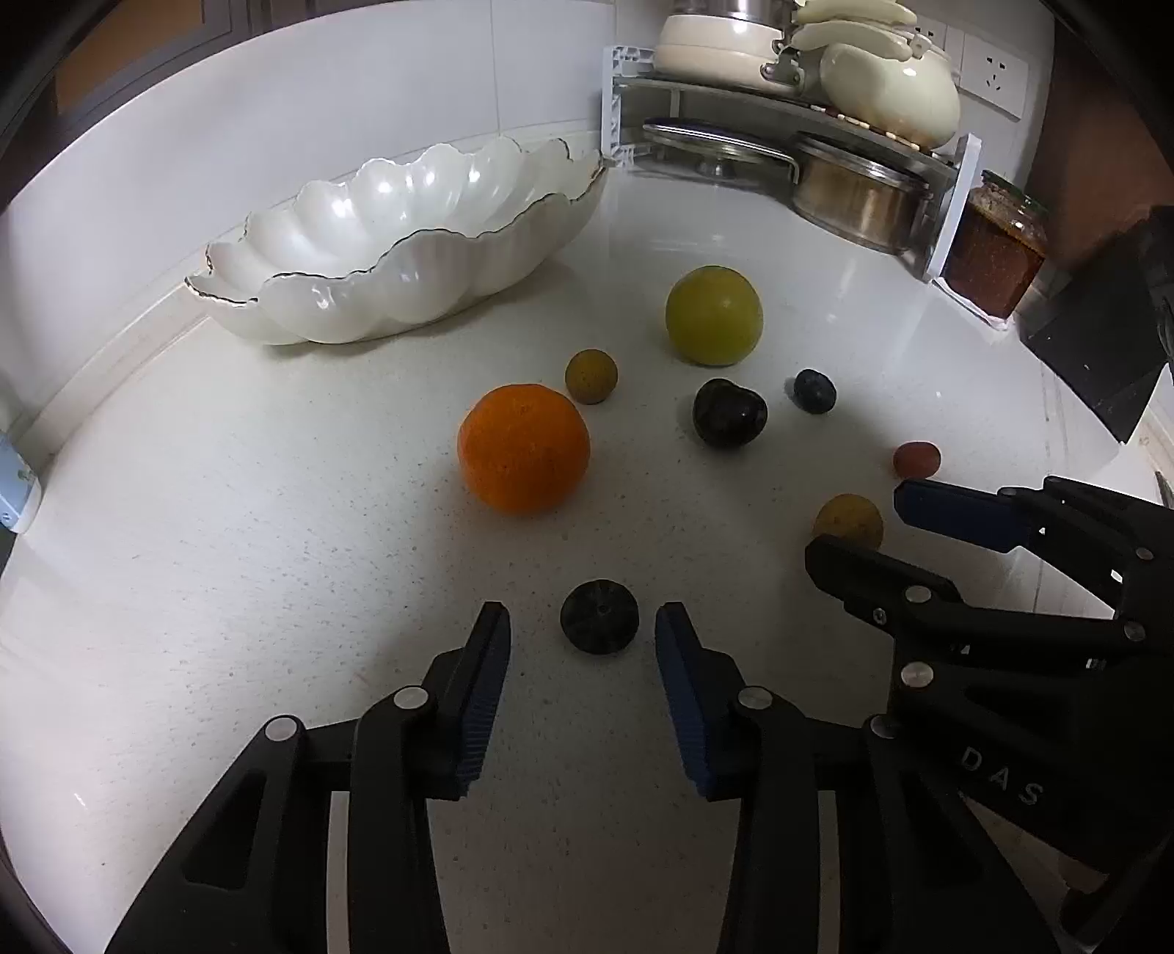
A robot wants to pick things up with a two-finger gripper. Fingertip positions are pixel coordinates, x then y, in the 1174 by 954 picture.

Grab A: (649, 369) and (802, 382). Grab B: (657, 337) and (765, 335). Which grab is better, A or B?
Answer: B

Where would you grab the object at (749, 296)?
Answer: [[640, 329], [777, 337]]

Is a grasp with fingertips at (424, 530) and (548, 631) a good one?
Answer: No

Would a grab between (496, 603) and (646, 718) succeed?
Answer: No

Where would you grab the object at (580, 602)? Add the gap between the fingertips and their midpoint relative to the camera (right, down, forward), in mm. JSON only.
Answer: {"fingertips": [[529, 616], [674, 628]], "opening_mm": 44, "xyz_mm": [6, 38, 132]}

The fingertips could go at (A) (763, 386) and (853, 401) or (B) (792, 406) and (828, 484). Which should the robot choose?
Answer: A

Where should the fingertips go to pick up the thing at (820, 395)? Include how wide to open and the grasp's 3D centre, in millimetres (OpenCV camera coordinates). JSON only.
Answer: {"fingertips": [[773, 423], [842, 376]], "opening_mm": 66, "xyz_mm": [110, -48, 192]}

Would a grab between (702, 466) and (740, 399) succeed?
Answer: Yes

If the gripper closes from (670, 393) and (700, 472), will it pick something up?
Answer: No

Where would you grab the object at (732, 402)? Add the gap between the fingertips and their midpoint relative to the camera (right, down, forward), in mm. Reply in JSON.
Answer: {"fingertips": [[660, 387], [797, 465]], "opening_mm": 67, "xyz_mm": [60, -30, 177]}

